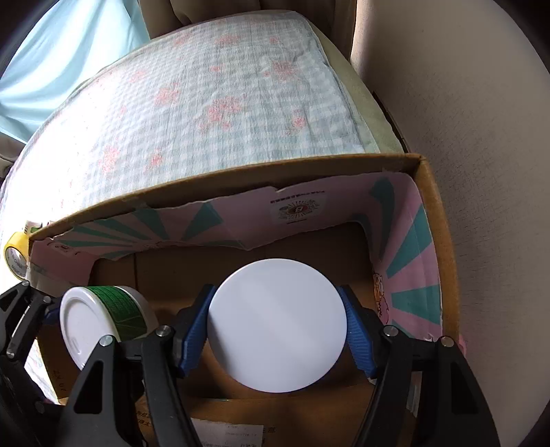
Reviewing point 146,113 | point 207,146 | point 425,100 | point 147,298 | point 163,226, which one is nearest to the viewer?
point 163,226

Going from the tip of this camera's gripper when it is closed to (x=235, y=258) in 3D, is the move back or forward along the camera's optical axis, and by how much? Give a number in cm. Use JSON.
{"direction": "forward", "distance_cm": 4.0}

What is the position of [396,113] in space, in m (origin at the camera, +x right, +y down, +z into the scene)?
(0.280, -0.280, 0.369)

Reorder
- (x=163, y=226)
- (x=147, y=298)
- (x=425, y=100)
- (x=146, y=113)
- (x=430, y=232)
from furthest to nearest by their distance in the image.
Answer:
(x=425, y=100)
(x=146, y=113)
(x=147, y=298)
(x=163, y=226)
(x=430, y=232)

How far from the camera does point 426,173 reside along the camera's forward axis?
0.072 meters

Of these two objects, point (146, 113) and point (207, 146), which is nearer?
point (207, 146)

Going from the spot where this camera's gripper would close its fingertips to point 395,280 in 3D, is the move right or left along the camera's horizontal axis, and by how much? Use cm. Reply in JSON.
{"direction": "right", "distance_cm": 7.3}

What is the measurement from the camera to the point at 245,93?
0.695 ft

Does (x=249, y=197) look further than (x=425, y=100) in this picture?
No

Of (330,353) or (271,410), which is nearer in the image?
(330,353)

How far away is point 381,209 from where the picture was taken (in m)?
0.118

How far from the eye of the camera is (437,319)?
2.69 inches

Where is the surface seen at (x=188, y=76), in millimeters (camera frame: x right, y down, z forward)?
(-129, -236, 228)

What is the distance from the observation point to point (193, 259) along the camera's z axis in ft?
0.562

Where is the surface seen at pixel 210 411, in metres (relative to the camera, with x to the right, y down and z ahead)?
(-0.052, 0.142, 0.119)

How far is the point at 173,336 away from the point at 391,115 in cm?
55.7

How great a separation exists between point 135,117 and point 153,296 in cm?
25.2

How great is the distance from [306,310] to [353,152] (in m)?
0.158

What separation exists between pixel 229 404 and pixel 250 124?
0.878 ft

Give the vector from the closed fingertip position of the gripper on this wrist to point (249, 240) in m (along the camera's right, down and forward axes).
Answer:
(-0.019, -0.033, 0.018)

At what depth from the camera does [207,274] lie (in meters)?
0.169

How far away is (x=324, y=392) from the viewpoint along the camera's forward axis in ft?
0.442

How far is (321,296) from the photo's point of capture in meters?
0.097

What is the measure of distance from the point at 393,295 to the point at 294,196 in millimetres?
89

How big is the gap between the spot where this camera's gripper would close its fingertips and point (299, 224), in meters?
0.047

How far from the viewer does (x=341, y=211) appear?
0.128 meters

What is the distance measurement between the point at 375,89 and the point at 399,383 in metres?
0.604
